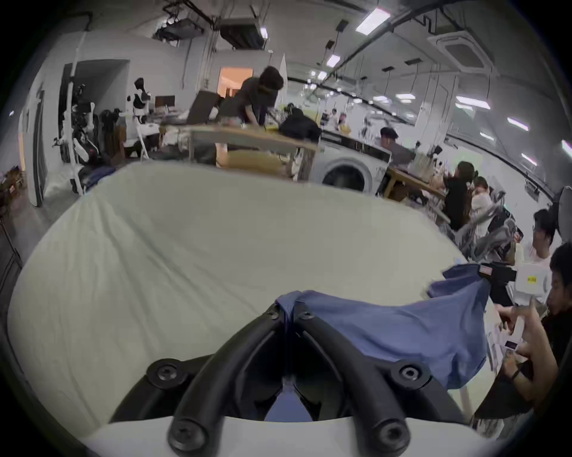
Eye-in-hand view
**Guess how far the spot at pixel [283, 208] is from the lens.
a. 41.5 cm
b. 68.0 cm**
b. 68.0 cm

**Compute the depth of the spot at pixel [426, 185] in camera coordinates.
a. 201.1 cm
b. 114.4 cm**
b. 114.4 cm

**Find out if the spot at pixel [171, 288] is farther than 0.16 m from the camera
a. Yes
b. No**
a. Yes

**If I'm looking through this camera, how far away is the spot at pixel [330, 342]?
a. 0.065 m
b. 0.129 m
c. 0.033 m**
a. 0.065 m

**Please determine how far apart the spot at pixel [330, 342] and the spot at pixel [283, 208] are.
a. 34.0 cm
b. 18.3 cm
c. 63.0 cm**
c. 63.0 cm

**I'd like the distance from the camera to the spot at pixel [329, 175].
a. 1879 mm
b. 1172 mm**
b. 1172 mm

